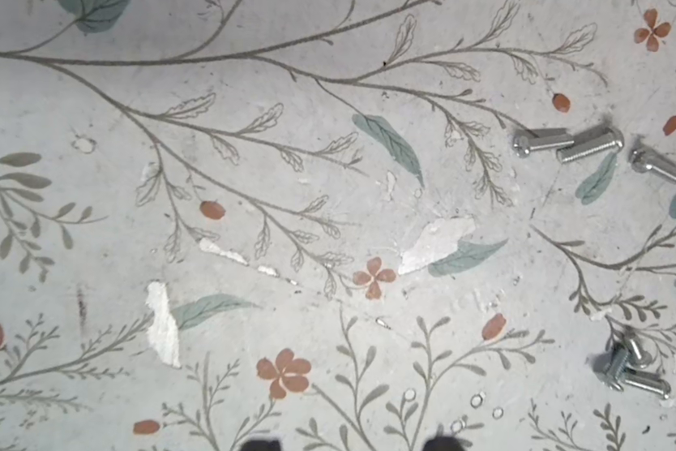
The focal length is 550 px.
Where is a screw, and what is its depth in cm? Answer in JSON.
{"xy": [601, 139], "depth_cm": 19.9}
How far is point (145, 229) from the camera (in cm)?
17.7
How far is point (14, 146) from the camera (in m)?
0.164
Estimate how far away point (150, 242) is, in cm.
17.8
